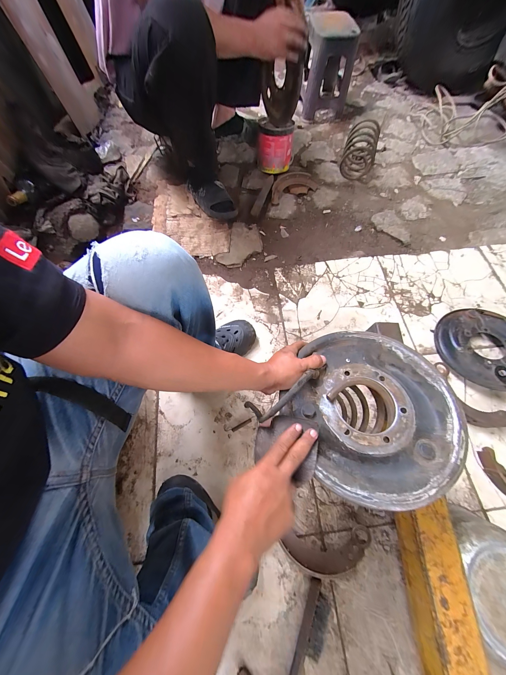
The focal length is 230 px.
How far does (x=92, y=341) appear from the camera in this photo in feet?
0.761

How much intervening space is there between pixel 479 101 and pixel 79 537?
212.4 centimetres

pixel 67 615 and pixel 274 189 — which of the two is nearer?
pixel 67 615

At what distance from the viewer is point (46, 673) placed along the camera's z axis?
0.627ft

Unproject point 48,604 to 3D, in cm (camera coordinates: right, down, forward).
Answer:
(-19.5, 25.5, 21.6)

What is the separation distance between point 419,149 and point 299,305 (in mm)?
1055

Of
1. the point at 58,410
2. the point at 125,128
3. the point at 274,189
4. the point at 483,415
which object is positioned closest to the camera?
the point at 58,410

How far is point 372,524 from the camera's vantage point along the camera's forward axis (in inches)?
21.44

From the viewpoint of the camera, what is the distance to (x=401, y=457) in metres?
0.333

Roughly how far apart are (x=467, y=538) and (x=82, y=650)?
63.1 centimetres

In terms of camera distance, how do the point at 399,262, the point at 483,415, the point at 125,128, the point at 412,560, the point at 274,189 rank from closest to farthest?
1. the point at 412,560
2. the point at 483,415
3. the point at 399,262
4. the point at 274,189
5. the point at 125,128

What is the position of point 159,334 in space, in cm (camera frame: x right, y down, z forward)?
(-11.7, -0.4, 28.2)

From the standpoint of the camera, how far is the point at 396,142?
1.123 meters

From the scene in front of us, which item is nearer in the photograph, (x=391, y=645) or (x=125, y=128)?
(x=391, y=645)

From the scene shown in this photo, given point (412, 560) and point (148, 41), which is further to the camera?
point (148, 41)

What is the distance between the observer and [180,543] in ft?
1.250

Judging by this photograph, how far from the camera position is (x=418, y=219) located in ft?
2.931

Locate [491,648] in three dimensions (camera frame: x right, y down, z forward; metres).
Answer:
(0.395, 0.516, 0.376)

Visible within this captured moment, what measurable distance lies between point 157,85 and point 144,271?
24.20 inches

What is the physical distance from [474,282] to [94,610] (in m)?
1.189

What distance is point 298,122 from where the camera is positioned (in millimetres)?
1180

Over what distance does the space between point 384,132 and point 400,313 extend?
1048 mm

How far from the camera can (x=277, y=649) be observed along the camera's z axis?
1.544ft
